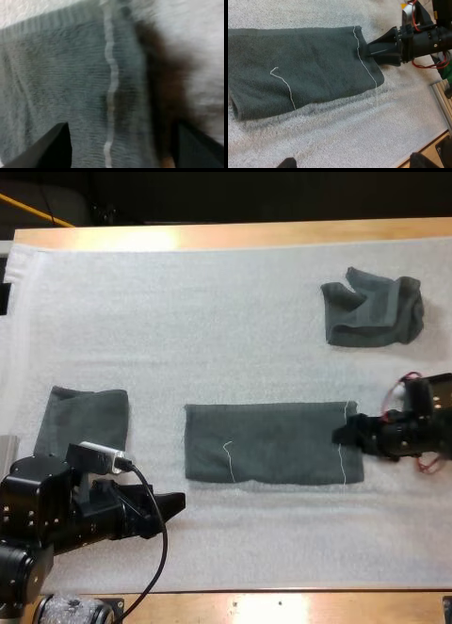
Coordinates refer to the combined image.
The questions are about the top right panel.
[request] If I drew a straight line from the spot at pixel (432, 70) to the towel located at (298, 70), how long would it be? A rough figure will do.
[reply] 444 millimetres
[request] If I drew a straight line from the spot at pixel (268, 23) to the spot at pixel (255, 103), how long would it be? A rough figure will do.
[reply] 147 millimetres
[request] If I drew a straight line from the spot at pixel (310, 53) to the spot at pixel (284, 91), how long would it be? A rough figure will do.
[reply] 95 millimetres
